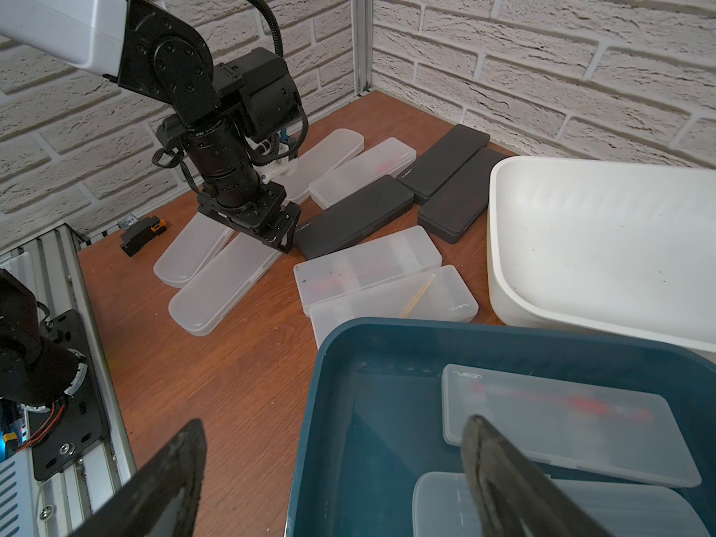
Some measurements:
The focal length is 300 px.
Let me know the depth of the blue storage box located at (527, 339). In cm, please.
roughly 29.8 cm
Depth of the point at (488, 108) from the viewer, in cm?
roughly 60.0 cm
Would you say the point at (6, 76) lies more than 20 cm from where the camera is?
yes
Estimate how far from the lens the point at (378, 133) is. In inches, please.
roughly 24.6 in
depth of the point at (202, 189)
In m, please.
roughly 0.349 m
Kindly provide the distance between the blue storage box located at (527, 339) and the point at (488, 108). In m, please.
roughly 0.474 m
